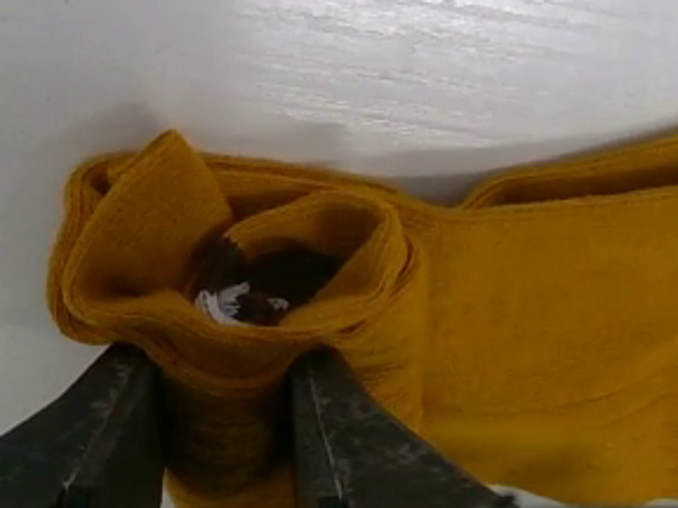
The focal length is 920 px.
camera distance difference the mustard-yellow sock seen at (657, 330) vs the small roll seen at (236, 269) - 2.8 cm.
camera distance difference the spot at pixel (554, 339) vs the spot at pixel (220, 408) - 3.0 cm.
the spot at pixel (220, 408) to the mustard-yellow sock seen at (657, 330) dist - 8.4 cm.
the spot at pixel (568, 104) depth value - 14.7 cm.
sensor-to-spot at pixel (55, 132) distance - 12.9 cm.
